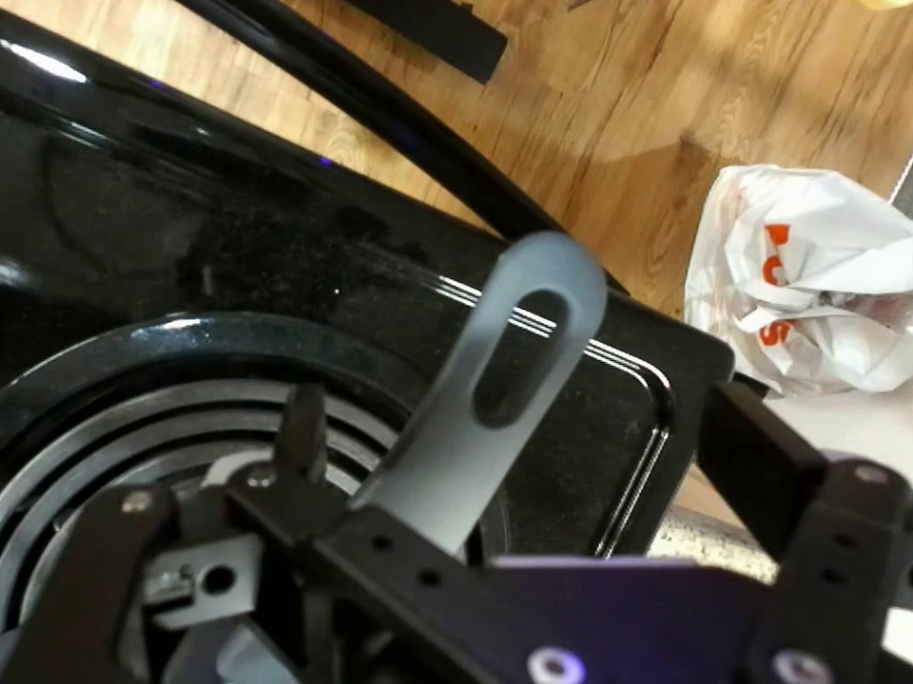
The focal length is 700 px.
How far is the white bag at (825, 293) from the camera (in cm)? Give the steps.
True span ≈ 34.1 cm
Opposite edges: (775, 390), (877, 195)
Apparent span = sqrt((877 - 775)^2 + (390 - 195)^2) = 220 px
Distance from the camera = focal length * true span / apparent span = 700 * 34.1 / 220 = 108.5 cm
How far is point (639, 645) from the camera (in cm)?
8.2
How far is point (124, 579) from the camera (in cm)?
9.0
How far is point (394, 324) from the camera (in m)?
0.270
